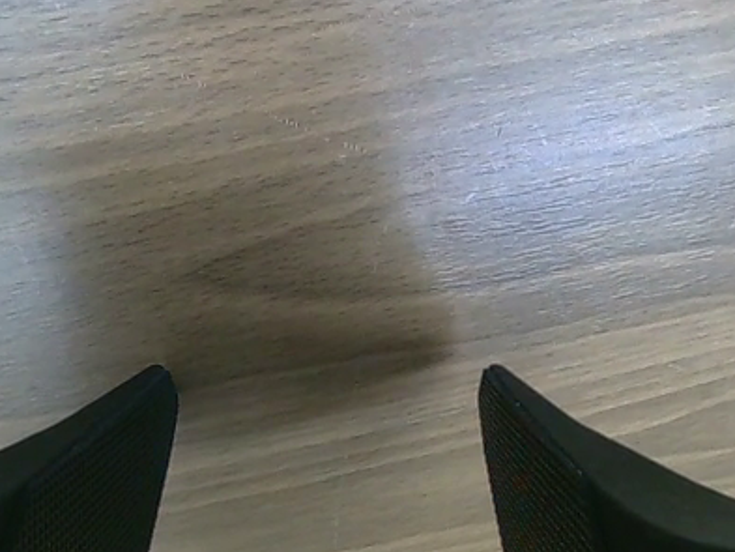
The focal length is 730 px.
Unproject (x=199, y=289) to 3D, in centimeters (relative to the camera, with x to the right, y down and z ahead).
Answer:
(-3.4, 0.3, 14.5)

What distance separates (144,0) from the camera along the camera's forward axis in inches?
4.82

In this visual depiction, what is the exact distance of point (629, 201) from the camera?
0.156 meters

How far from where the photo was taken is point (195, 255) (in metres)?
0.142

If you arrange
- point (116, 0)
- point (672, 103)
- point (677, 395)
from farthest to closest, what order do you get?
point (677, 395) > point (672, 103) > point (116, 0)

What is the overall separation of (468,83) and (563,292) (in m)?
0.052

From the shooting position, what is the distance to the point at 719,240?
165 mm

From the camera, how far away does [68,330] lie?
0.470 feet

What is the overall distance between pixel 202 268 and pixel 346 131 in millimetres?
39

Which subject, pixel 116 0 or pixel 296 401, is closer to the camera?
pixel 116 0

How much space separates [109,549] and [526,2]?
116 mm

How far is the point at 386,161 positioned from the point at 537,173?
0.104 ft

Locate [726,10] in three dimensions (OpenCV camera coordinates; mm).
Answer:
(70, -51, 143)

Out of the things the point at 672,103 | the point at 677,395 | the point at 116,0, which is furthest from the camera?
the point at 677,395

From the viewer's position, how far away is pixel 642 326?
0.170 metres

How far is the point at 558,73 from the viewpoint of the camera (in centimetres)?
14.2

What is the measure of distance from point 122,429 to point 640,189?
0.371ft

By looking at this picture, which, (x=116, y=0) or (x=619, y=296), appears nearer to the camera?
(x=116, y=0)

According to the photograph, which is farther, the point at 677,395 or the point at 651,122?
the point at 677,395

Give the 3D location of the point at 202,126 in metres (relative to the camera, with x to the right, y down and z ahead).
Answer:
(-0.030, -0.027, 0.133)

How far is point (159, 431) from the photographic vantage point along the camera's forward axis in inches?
5.32

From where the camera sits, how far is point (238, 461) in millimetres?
164

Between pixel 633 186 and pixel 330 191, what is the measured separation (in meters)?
0.064
